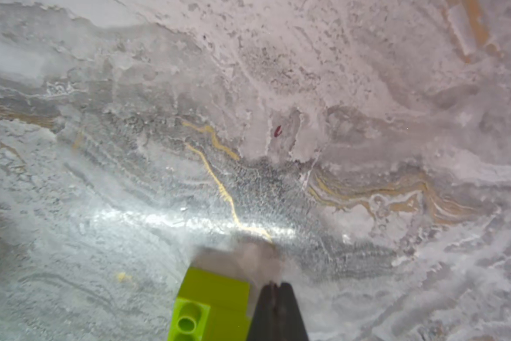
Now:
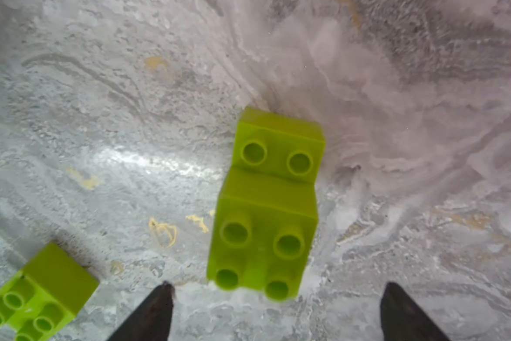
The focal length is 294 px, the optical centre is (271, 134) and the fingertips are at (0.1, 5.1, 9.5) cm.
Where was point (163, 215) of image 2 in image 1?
out of view
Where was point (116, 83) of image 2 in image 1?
[92, 290]
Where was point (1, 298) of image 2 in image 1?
out of view
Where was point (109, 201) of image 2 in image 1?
out of view
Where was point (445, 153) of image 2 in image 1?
[353, 327]
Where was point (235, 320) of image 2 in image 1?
out of view
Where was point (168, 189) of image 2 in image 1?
out of view
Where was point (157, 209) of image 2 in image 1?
out of view
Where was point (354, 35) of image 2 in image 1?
[271, 253]
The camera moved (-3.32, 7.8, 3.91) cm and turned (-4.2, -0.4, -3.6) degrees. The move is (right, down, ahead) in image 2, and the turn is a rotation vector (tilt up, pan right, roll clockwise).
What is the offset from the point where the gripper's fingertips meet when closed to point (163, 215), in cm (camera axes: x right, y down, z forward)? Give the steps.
Same point in image 1: out of view, so can't triangulate
Depth by eye ≈ 13.9 cm
Right of the camera ≈ -5.1 cm
Down from the camera ≈ 3.6 cm
From the fingertips = (right, down, depth) - fingertips = (-5.1, 3.6, 13.9) - (0.1, 5.1, 9.5) = (-5.2, -1.5, 4.4) cm
Between the fingers? no
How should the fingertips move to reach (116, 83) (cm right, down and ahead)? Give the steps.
Same point in image 1: (92, 290)
Lens distortion: small, but non-square pixels can throw off triangulation
Depth by eye ≈ 12.0 cm
Right of the camera ≈ -6.4 cm
Down from the camera ≈ -1.9 cm
From the fingertips = (right, down, depth) - fingertips = (-6.4, -1.9, 12.0) - (0.1, 5.1, 9.5) = (-6.5, -7.0, 2.5) cm
Between the fingers? no
